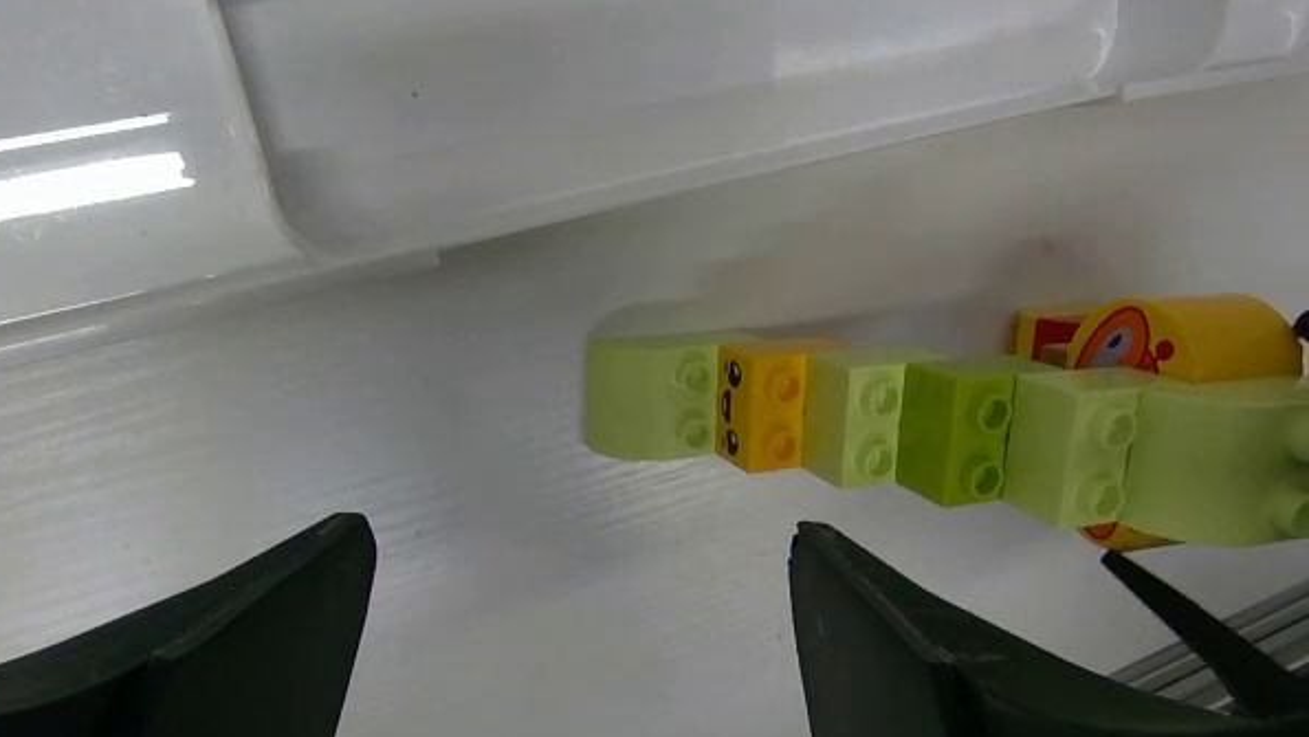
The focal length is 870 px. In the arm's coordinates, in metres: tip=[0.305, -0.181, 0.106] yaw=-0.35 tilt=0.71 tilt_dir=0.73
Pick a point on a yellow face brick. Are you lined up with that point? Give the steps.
Yellow face brick: pixel (760, 372)
Where the gripper would land, going straight down: (454, 417)
Gap right in the picture ≈ 0.069 m
Gap up in the picture ≈ 0.016 m
Picture right, in the arm's axes = (cos(yaw), sin(yaw)) = (cos(-0.35), sin(-0.35)) = (0.939, -0.343)
Picture up, in the arm's axes = (-sin(yaw), cos(yaw)) = (0.343, 0.939)
Move = gap right × picture right + gap up × picture up = 0.069 × (0.939, -0.343) + 0.016 × (0.343, 0.939) = (0.070, -0.009) m
New position = tip + move = (0.305, -0.181) + (0.070, -0.009) = (0.375, -0.190) m
Distance to move = √(0.070² + (-0.009)²) = 0.071 m
Lined up (within 0.02 m)? 0.071 ≥ 0.02, so no
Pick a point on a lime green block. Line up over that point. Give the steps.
Lime green block: pixel (856, 383)
Where the gripper would land, going straight down: (454, 417)
Gap right in the picture ≈ 0.086 m
Gap up in the picture ≈ 0.014 m
Picture right, in the arm's axes = (cos(yaw), sin(yaw)) = (cos(-0.35), sin(-0.35)) = (0.939, -0.343)
Picture up, in the arm's axes = (-sin(yaw), cos(yaw)) = (0.343, 0.939)
Move = gap right × picture right + gap up × picture up = 0.086 × (0.939, -0.343) + 0.014 × (0.343, 0.939) = (0.086, -0.016) m
New position = tip + move = (0.305, -0.181) + (0.086, -0.016) = (0.391, -0.197) m
Distance to move = √(0.086² + (-0.016)²) = 0.087 m
Lined up before the move (within 0.02 m)? 0.087 ≥ 0.02, so no
